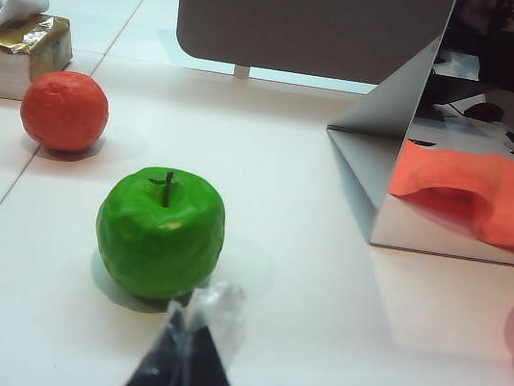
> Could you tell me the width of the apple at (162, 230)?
Looks like 7.7cm.
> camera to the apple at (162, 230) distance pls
I'd estimate 24.4cm.
